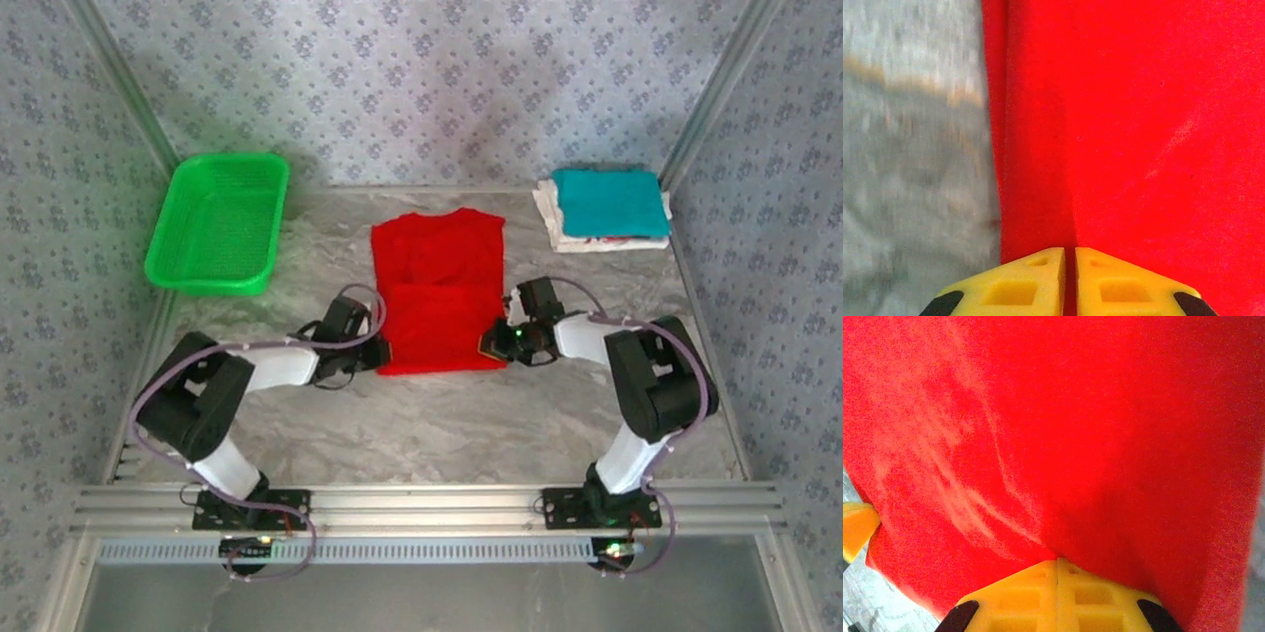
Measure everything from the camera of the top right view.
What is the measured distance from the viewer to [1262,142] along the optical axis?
0.126 metres

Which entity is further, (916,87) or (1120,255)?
(1120,255)

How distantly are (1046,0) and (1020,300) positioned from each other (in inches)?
3.37

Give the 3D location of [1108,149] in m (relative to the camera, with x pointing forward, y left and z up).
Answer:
(0.101, -0.019, 0.003)

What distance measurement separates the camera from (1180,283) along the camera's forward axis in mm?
65

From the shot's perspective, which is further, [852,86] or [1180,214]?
[1180,214]

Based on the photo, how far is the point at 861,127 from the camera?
0.238ft

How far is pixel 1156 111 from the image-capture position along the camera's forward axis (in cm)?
10.8

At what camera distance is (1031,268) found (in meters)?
0.076

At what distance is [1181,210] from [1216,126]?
0.128 ft

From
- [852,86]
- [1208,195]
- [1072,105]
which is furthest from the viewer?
[1208,195]

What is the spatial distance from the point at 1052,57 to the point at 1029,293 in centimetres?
6.8

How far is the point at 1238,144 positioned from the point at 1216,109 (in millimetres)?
19

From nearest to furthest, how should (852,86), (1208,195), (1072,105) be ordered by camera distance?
(852,86), (1072,105), (1208,195)

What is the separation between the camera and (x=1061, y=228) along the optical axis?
9.3 cm

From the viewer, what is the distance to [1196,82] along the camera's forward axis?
114 millimetres

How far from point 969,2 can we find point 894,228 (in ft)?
0.216

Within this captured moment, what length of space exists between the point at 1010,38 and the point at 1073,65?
22 mm

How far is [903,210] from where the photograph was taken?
3.03 inches

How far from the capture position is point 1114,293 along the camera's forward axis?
0.234ft

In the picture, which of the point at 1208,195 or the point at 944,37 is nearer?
the point at 944,37

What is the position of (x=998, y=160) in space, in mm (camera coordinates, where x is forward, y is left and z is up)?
(88, 17, -1)

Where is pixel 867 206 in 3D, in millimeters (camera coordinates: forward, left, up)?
(73, 47, -12)
